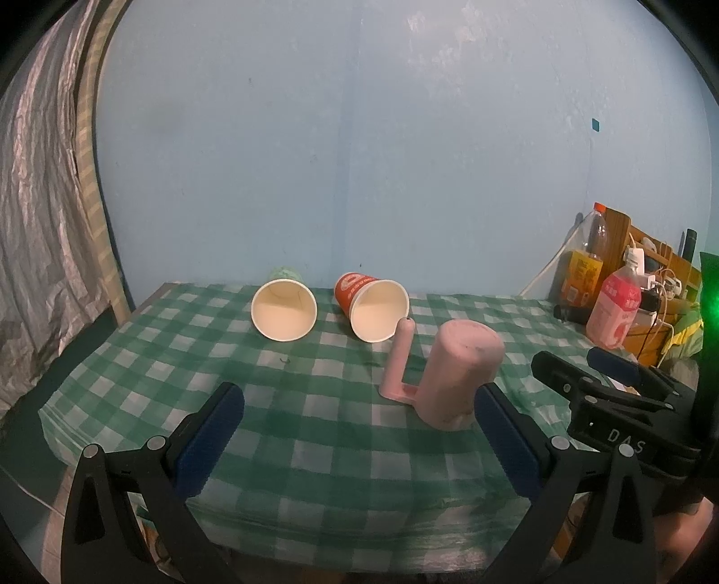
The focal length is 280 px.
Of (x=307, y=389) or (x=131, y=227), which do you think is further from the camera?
(x=131, y=227)

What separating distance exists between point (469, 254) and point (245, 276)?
1.460 feet

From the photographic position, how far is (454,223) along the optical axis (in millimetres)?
486

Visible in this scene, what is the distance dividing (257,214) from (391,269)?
0.269 meters

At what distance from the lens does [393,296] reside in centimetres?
39.0

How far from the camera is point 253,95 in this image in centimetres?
35.0

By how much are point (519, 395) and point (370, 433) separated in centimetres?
20.0

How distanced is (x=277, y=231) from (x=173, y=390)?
0.323 metres

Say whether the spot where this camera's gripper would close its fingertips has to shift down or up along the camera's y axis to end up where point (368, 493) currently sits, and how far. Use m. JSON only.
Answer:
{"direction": "down", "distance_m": 0.123}

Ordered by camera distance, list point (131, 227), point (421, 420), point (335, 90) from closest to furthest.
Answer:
1. point (421, 420)
2. point (335, 90)
3. point (131, 227)

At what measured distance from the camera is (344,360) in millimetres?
344

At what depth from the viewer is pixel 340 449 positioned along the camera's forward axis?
0.228 meters

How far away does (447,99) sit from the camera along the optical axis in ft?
1.216

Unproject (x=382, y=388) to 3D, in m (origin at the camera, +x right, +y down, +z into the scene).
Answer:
(0.027, 0.094, 0.292)

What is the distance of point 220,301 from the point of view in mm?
443

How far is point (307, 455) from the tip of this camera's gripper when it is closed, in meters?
0.141

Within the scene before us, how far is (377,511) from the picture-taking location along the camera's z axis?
0.571ft

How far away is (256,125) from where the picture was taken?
1.240 feet

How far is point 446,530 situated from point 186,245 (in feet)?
1.945

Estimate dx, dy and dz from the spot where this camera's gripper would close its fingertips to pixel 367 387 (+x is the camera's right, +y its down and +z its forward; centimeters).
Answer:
(1.2, 6.2, 17.4)

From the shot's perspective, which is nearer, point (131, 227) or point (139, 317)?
point (139, 317)

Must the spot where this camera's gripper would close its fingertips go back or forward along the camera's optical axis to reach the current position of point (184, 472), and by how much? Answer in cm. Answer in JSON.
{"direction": "back", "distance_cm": 7.5}

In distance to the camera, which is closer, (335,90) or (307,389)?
(307,389)

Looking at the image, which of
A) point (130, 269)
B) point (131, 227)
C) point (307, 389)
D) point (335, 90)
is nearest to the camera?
point (307, 389)

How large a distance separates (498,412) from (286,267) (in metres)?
0.389

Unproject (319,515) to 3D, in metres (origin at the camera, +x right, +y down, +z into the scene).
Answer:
(-0.030, 0.166, 0.168)

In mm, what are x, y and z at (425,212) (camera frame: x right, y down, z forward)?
(124, -165, 474)
